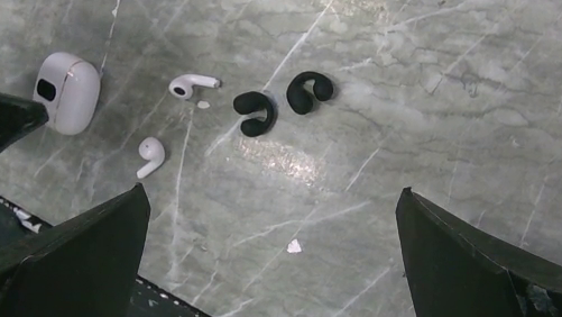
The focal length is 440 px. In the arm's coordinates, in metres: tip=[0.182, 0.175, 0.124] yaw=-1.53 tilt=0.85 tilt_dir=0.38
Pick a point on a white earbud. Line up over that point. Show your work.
White earbud: pixel (151, 151)
Going straight down, the gripper lands at: (350, 160)
Error right in the picture ≈ -0.129 m
Error up in the picture ≈ 0.003 m
Picture right, in the arm's axes = (cos(yaw), sin(yaw)) = (cos(-1.53), sin(-1.53)) = (0.041, -0.999)
Picture up, in the arm's axes = (-sin(yaw), cos(yaw)) = (0.999, 0.041)
Move = error right × picture right + error up × picture up = -0.129 × (0.041, -0.999) + 0.003 × (0.999, 0.041) = (-0.002, 0.129) m
Goal = tip + move = (0.182, 0.175) + (-0.002, 0.129) = (0.180, 0.304) m
Length of the move = √((-0.002)² + 0.129²) = 0.129 m
Lined up already (within 0.02 m)? 0.129 ≥ 0.02, so no
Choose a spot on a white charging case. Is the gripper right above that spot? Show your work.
White charging case: pixel (67, 87)
Going straight down, the gripper lands at: (350, 160)
Error right in the picture ≈ -0.184 m
Error up in the picture ≈ 0.045 m
Picture right, in the arm's axes = (cos(yaw), sin(yaw)) = (cos(-1.53), sin(-1.53)) = (0.041, -0.999)
Picture up, in the arm's axes = (-sin(yaw), cos(yaw)) = (0.999, 0.041)
Move = error right × picture right + error up × picture up = -0.184 × (0.041, -0.999) + 0.045 × (0.999, 0.041) = (0.037, 0.186) m
Goal = tip + move = (0.182, 0.175) + (0.037, 0.186) = (0.219, 0.361) m
Length of the move = √(0.037² + 0.186²) = 0.190 m
Lined up (within 0.02 m)? 0.190 ≥ 0.02, so no
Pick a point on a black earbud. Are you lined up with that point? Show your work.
Black earbud: pixel (249, 102)
Going straight down, the gripper lands at: (350, 160)
Error right in the picture ≈ -0.059 m
Error up in the picture ≈ 0.033 m
Picture right, in the arm's axes = (cos(yaw), sin(yaw)) = (cos(-1.53), sin(-1.53)) = (0.041, -0.999)
Picture up, in the arm's axes = (-sin(yaw), cos(yaw)) = (0.999, 0.041)
Move = error right × picture right + error up × picture up = -0.059 × (0.041, -0.999) + 0.033 × (0.999, 0.041) = (0.031, 0.060) m
Goal = tip + move = (0.182, 0.175) + (0.031, 0.060) = (0.213, 0.235) m
Length of the move = √(0.031² + 0.060²) = 0.068 m
Lined up (within 0.02 m)? 0.068 ≥ 0.02, so no
